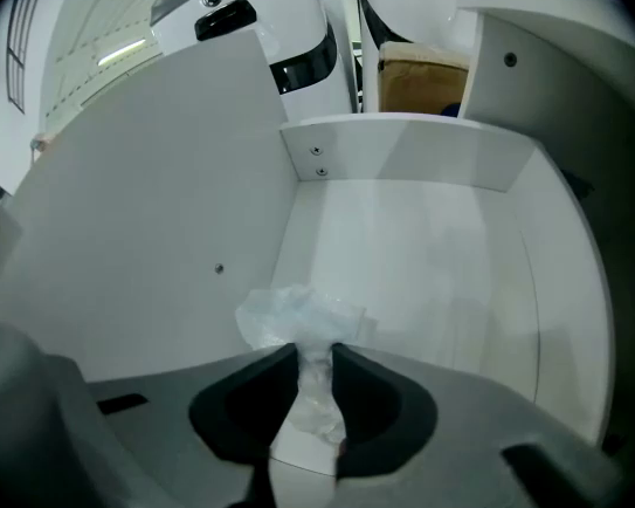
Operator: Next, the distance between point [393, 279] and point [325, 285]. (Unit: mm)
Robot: 64 mm
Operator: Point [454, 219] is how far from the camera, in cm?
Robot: 16.2 cm
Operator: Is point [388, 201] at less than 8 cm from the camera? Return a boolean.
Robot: False
